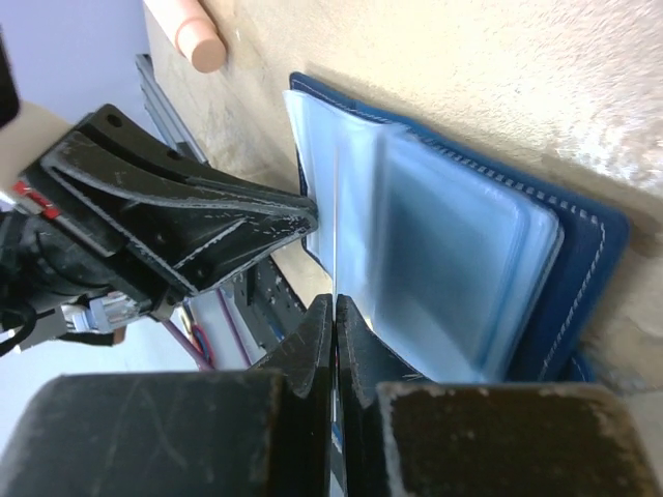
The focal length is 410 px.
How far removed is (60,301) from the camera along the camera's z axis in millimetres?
253

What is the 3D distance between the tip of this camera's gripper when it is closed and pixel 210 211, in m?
0.094

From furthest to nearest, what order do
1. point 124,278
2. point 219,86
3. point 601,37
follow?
1. point 219,86
2. point 124,278
3. point 601,37

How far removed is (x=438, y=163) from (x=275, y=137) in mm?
149

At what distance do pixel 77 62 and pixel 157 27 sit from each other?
0.155 metres

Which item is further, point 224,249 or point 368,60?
point 224,249

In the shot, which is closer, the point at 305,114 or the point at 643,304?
the point at 643,304

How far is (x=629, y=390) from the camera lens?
0.342 ft

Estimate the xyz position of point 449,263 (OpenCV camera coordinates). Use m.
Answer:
(0.036, 0.003, 0.133)

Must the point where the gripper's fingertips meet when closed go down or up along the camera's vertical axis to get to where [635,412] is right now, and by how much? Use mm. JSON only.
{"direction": "down", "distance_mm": 23}

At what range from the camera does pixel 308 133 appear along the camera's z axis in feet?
0.611

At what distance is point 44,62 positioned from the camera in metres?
0.479

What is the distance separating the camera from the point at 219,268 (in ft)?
0.750

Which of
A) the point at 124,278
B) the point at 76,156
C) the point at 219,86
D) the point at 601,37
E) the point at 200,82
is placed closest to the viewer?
the point at 601,37

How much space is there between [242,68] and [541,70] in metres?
0.209

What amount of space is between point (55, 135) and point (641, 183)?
236 millimetres

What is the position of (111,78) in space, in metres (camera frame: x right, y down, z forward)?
(-0.302, -0.234, 0.533)

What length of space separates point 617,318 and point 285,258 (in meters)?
0.221

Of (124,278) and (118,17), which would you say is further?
(118,17)

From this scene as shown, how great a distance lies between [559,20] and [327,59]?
105 mm

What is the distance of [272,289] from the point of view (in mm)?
328

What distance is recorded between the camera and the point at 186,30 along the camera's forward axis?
26.1cm

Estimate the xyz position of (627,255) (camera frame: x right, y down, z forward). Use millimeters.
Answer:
(68, 0, 95)

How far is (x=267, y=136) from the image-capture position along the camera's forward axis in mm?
257

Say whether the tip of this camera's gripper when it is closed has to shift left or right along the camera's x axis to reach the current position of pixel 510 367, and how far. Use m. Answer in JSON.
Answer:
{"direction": "right", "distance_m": 0.055}

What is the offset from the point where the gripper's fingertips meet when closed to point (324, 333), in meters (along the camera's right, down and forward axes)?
(-0.002, 0.002, -0.047)

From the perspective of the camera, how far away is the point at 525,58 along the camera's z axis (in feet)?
0.337
